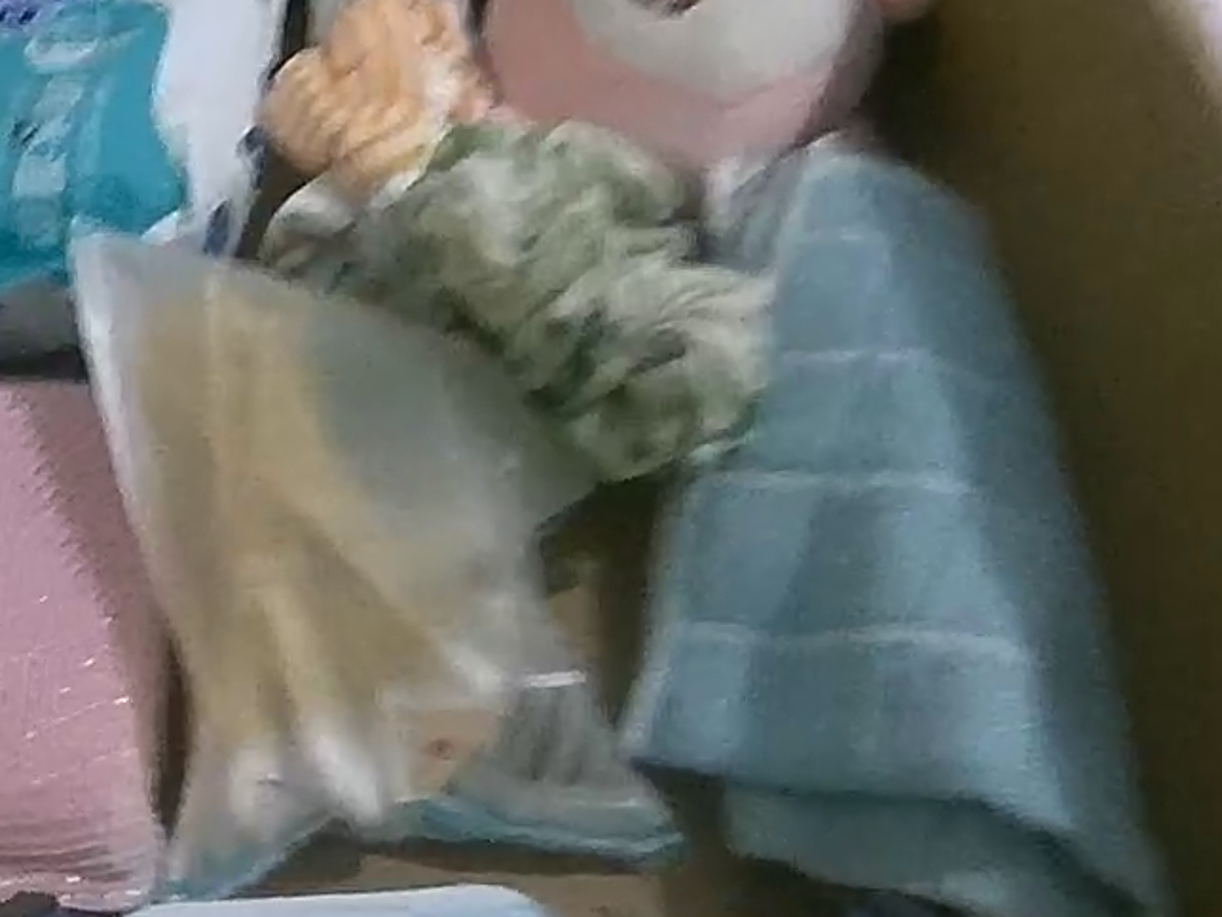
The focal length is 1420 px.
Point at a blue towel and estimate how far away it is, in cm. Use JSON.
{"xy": [881, 583], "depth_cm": 23.4}
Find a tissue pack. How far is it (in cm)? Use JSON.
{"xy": [65, 128], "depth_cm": 27.5}
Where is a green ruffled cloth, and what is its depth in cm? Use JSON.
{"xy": [558, 242], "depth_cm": 23.5}
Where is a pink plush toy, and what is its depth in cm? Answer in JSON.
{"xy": [682, 4], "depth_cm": 28.6}
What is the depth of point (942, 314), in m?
0.26
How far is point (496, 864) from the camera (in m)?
0.25
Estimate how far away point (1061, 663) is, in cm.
22.1
